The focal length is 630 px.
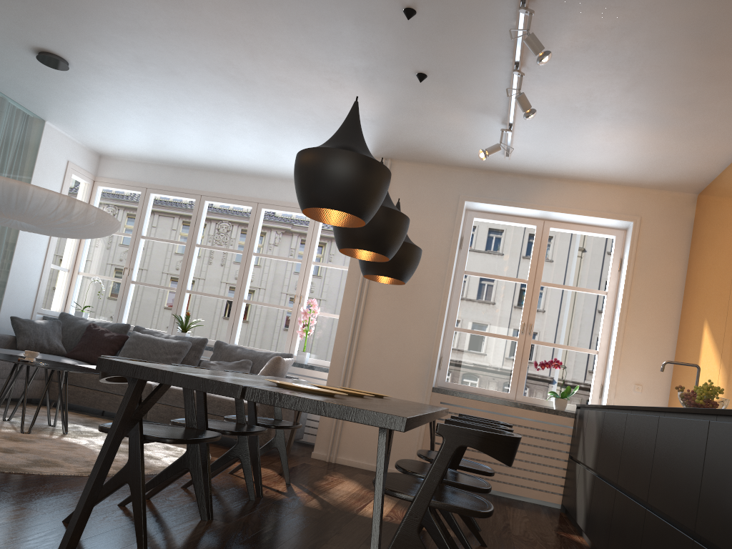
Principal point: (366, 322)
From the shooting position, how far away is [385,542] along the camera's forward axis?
311cm

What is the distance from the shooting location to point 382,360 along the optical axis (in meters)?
5.60

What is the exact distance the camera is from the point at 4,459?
3336 millimetres

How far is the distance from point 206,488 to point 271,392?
3.82 feet

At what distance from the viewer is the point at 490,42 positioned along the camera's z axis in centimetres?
362

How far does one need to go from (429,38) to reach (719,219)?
2.57 meters

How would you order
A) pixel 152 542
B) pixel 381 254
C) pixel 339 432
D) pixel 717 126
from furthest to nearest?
pixel 339 432 > pixel 717 126 > pixel 381 254 > pixel 152 542

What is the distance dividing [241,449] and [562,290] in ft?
178

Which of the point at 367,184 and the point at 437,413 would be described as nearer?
the point at 367,184

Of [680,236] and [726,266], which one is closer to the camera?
[726,266]

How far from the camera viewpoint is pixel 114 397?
5.40 m

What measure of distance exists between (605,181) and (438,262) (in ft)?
5.12

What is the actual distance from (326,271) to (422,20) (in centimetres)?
5912

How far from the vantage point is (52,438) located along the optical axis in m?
4.16

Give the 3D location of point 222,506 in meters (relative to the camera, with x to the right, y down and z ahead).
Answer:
(-0.73, 0.94, 3.24)

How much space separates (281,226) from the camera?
64.1 meters

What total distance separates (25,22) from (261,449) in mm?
3415

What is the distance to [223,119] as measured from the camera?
220 inches

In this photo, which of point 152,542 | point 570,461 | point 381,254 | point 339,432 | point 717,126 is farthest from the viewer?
point 339,432

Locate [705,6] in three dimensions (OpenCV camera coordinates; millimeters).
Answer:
(1601, -1491, 2983)

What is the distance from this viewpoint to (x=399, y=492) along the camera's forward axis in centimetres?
220

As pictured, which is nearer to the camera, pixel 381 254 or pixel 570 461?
pixel 381 254

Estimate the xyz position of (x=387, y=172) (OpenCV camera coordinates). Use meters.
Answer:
(0.09, -0.61, 2.59)
